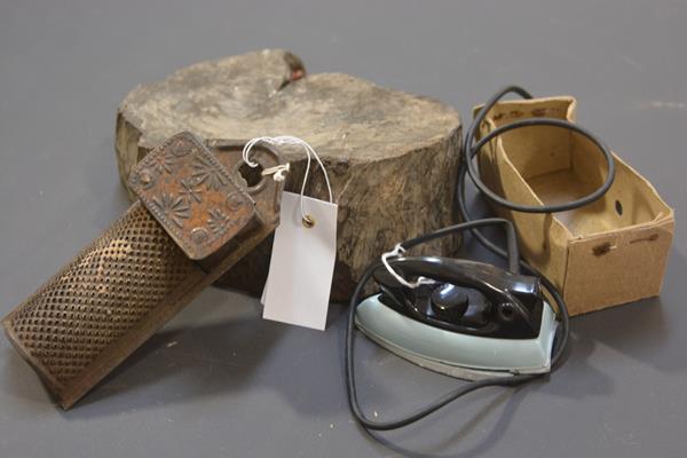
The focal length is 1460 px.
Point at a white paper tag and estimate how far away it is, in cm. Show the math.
Location: (301, 263)
Edge pixels: (293, 323), (310, 197)
Size in pixels = √((310 - 293)² + (323 - 197)²) = 127 px
Physical size ≈ 11.1 cm
Distance from the camera = focal length × physical size / size in pixels = 1460 × 11.1 / 127 = 127.6 cm
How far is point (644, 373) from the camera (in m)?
1.269
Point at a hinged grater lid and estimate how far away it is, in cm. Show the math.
Location: (191, 195)
Edge pixels: (151, 151), (230, 238)
Size in pixels = √((230 - 151)² + (238 - 151)²) = 118 px
Physical size ≈ 9.8 cm
Distance from the camera = focal length × physical size / size in pixels = 1460 × 9.8 / 118 = 121.3 cm
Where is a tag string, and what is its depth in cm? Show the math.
Location: (282, 172)
Edge pixels: (259, 136), (332, 203)
Size in pixels = √((332 - 259)² + (203 - 136)²) = 99 px
Physical size ≈ 8.6 cm
Distance from the camera = focal length × physical size / size in pixels = 1460 × 8.6 / 99 = 126.8 cm
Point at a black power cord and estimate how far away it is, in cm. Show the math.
Location: (491, 247)
Edge pixels: (388, 429), (553, 120)
Size in pixels = √((553 - 388)² + (429 - 120)²) = 350 px
Physical size ≈ 30.8 cm
Distance from the camera = focal length × physical size / size in pixels = 1460 × 30.8 / 350 = 128.5 cm
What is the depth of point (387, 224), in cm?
131.7
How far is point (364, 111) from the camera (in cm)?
138.9
